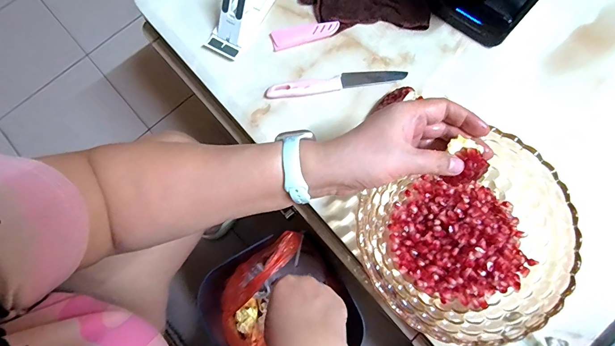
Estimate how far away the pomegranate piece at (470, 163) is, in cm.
31.2
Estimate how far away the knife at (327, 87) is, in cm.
46.8
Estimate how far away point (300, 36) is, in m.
0.478
